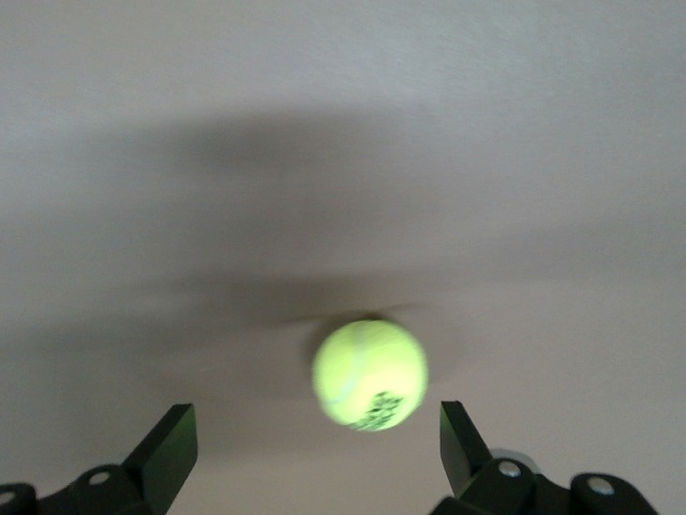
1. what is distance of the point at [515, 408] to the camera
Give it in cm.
Looks like 31.4 centimeters.
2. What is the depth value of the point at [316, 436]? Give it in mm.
319 millimeters from the camera.
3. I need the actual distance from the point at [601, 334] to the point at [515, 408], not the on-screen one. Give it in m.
approx 0.083 meters
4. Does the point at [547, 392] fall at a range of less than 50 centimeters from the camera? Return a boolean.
True
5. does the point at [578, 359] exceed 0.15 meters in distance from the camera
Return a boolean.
True
